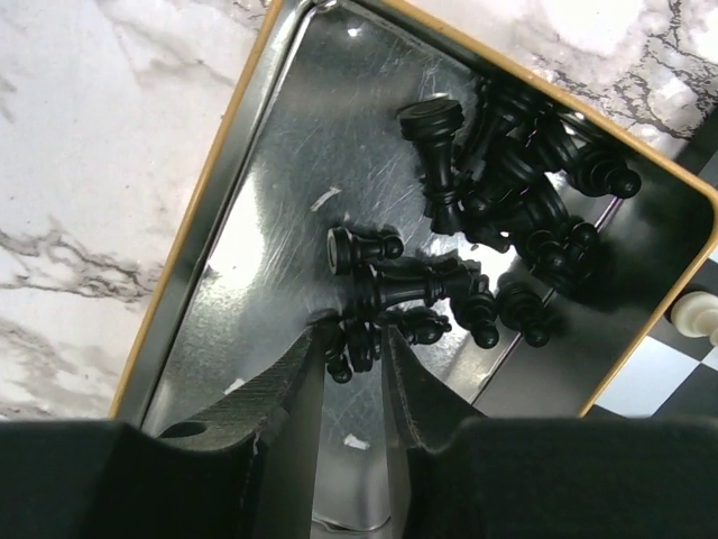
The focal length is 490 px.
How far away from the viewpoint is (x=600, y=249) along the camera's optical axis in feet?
0.51

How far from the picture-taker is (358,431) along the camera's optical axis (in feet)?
0.64

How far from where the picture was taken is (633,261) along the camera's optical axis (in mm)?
139

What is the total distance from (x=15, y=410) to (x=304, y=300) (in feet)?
0.42

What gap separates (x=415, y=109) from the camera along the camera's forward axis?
0.14 m

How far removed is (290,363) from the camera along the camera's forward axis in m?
0.11

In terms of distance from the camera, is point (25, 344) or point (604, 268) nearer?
point (604, 268)

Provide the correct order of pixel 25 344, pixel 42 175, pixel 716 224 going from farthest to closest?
pixel 25 344
pixel 42 175
pixel 716 224

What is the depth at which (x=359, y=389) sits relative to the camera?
18.7 centimetres

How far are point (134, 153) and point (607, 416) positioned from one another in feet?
0.61

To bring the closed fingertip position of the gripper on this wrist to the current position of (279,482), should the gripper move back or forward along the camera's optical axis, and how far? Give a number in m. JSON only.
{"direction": "back", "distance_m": 0.071}

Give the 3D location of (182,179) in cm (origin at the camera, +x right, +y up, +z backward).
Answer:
(-5.6, 2.9, -15.8)

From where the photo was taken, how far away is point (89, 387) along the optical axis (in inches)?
7.52

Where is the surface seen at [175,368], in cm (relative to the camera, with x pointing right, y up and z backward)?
(-6.8, -3.7, -18.1)

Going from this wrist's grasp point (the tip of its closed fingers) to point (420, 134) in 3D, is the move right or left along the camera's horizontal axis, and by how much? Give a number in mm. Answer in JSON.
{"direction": "right", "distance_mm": 19}

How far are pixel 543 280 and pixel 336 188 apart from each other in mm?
75

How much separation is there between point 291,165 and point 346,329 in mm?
59

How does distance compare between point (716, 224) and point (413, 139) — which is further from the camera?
point (413, 139)

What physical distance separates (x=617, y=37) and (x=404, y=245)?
0.291ft

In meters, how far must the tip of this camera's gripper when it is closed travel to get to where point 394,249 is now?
0.03

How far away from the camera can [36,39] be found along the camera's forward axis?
5.60 inches

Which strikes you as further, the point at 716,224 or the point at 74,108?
the point at 74,108

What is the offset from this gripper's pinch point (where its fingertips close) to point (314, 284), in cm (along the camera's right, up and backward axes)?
(-1.3, 1.5, -2.0)

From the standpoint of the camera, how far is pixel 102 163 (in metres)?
0.16

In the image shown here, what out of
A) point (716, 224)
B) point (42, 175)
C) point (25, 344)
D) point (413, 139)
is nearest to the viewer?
point (716, 224)

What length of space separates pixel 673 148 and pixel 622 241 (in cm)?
3.6

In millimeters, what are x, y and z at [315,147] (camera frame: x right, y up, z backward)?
(-13, 37, -150)
